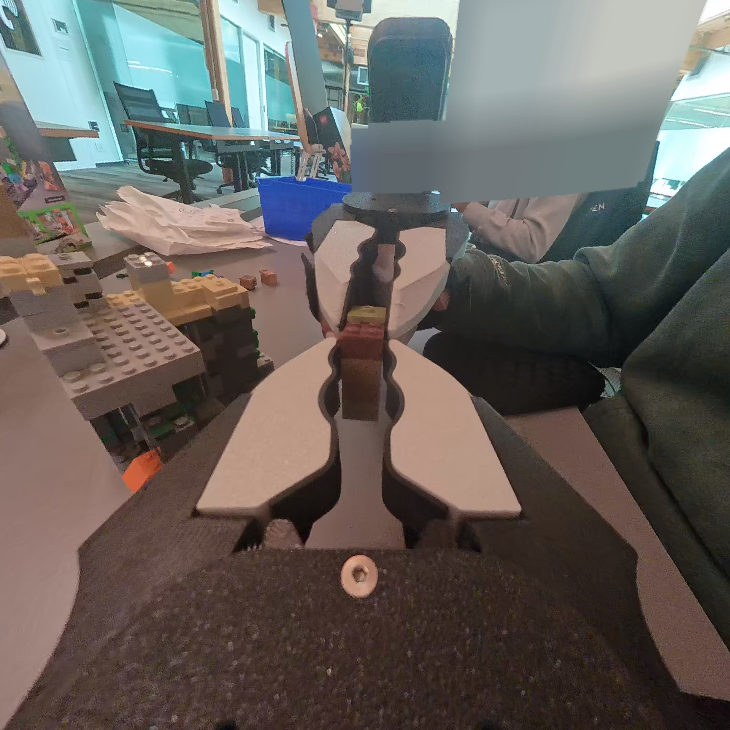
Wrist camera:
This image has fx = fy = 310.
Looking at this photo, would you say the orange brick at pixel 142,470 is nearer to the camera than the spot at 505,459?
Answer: no
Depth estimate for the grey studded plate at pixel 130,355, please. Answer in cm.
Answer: 13.6 cm
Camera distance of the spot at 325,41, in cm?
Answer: 486.6 cm
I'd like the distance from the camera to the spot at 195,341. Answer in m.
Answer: 0.210 m
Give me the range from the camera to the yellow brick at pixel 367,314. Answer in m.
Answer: 0.131 m
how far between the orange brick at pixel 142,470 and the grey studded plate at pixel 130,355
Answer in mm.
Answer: 63 mm
